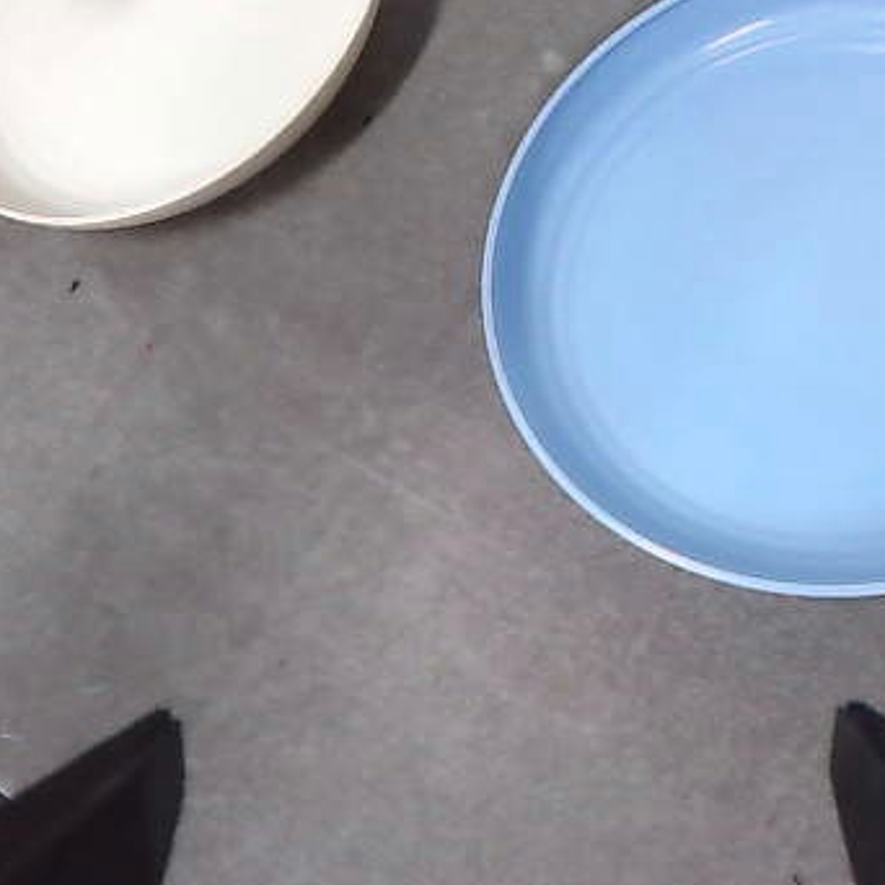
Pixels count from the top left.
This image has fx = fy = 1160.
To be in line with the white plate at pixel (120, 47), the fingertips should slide 146 millimeters left.
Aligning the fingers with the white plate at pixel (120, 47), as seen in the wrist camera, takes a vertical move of 59 millimeters up.
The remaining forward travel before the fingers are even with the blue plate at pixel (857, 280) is 235 millimeters.
